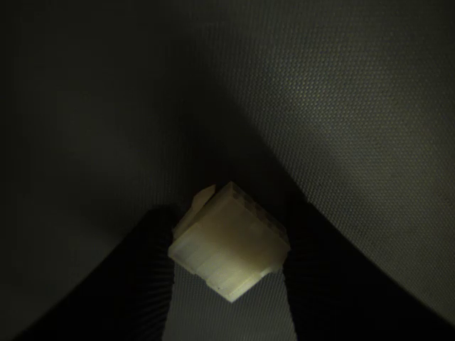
How wide must the gripper open to fit around the white terminal? -> Something like 2.8 centimeters.
depth of the white terminal -> The depth is 11.7 centimeters.
Estimate, in the real 3D scene, the distance from the white terminal at (229, 249) to the grey mat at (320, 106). -> Roughly 4.6 centimeters.
